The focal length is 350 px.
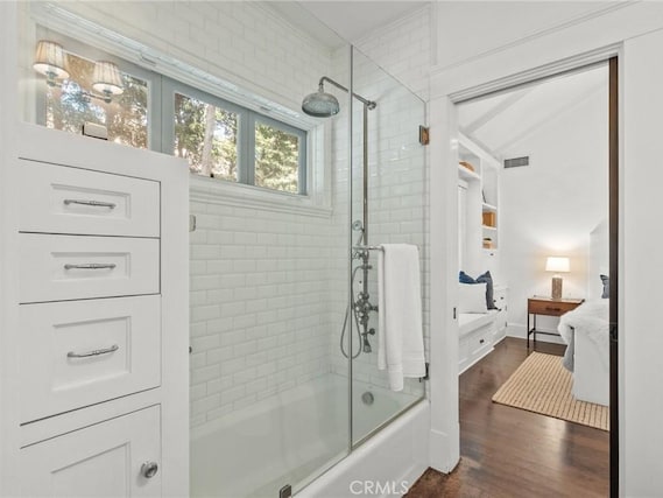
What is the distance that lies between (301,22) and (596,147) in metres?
4.44

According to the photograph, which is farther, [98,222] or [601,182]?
[601,182]

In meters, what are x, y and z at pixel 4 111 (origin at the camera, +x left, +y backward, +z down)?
(0.32, -0.36, -0.13)

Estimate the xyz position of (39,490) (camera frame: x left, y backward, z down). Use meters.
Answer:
(0.62, -0.78, 0.51)

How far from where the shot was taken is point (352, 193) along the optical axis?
1.87 m

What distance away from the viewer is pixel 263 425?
190 centimetres

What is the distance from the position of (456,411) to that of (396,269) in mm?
993

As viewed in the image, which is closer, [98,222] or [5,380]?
[5,380]

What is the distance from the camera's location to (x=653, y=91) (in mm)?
1405

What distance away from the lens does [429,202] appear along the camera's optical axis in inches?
84.1

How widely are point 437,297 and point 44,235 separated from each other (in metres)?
1.83

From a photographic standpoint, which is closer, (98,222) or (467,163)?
(98,222)

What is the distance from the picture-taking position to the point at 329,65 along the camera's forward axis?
1919mm

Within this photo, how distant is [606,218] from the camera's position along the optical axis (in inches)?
174

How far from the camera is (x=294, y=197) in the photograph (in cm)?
200

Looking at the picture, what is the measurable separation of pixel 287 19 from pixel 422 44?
0.84 metres

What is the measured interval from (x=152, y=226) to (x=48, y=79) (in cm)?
66

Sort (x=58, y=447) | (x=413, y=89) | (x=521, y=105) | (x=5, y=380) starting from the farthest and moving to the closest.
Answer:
1. (x=521, y=105)
2. (x=413, y=89)
3. (x=58, y=447)
4. (x=5, y=380)

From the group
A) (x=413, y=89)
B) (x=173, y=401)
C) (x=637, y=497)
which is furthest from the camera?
(x=413, y=89)

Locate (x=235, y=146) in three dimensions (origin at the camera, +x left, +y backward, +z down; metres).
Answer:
(0.48, -1.82, -0.52)

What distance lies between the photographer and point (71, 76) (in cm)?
121

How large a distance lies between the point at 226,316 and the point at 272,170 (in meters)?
0.81

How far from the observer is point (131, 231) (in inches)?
36.2
